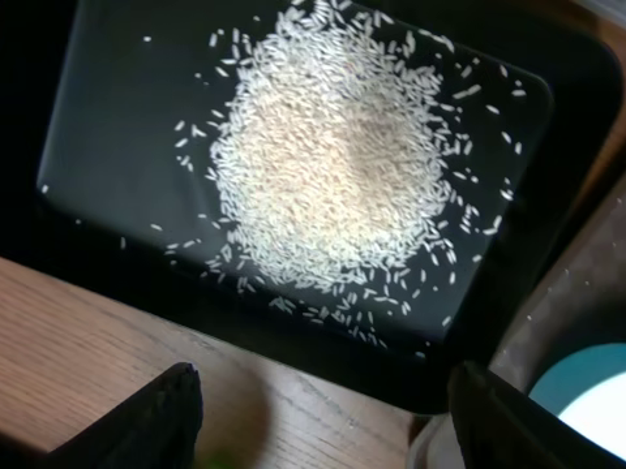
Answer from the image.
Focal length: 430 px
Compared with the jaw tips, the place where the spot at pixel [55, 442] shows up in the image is lower.
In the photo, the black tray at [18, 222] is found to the left of the gripper.
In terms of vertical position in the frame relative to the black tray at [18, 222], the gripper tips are further down.
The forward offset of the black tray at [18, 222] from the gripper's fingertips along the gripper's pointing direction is 13.7 centimeters.
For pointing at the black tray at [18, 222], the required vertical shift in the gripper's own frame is down.
